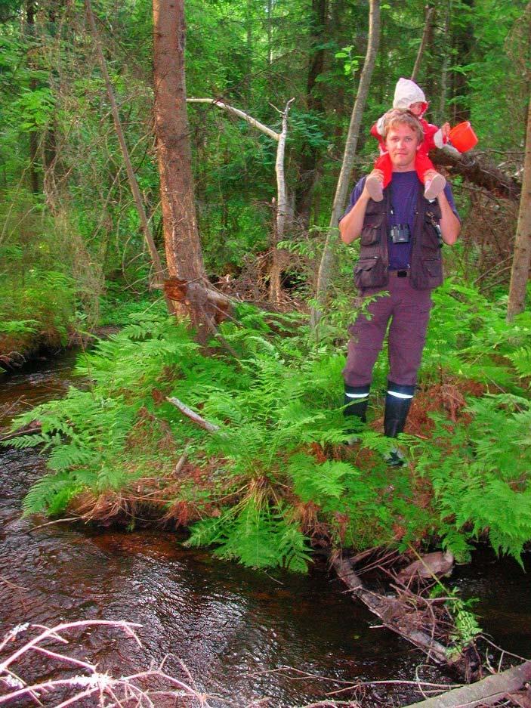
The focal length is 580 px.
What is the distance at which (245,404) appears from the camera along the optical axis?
18.2 feet

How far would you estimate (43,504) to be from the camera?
4637 millimetres

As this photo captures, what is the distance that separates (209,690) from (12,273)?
9.81 m

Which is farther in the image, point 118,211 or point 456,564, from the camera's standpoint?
point 118,211

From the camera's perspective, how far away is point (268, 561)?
4.27 metres

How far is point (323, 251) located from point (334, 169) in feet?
25.2

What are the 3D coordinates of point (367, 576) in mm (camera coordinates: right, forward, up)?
(746, 4250, -1630)

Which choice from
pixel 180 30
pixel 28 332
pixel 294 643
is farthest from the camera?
pixel 28 332

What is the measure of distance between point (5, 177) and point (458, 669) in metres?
13.6

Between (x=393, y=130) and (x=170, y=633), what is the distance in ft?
12.0

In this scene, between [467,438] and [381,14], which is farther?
[381,14]

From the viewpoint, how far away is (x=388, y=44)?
484 inches

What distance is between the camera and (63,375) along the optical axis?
29.3 feet

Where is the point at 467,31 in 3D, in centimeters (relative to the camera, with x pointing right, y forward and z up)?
(417, 1202, 667)

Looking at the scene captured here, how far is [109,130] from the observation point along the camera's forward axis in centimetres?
623

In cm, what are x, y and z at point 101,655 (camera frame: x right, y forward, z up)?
(-93, 331, -171)

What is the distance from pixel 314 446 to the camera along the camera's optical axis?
187 inches

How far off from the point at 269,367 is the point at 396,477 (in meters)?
1.46

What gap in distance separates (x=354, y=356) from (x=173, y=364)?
2.32m

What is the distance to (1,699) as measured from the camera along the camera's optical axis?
78.4 inches

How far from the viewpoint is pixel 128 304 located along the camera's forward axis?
14430mm

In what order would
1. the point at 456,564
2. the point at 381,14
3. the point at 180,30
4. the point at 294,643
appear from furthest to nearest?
the point at 381,14 → the point at 180,30 → the point at 456,564 → the point at 294,643
